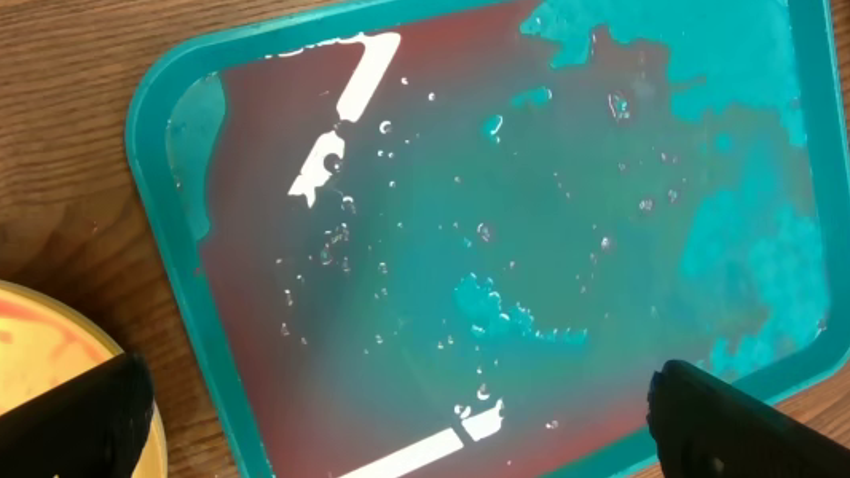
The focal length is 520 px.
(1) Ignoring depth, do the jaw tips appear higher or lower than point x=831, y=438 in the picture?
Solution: higher
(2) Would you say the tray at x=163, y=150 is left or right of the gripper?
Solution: left
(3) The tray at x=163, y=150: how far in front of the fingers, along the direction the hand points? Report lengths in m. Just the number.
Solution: 0.156
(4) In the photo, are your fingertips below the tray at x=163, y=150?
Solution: yes
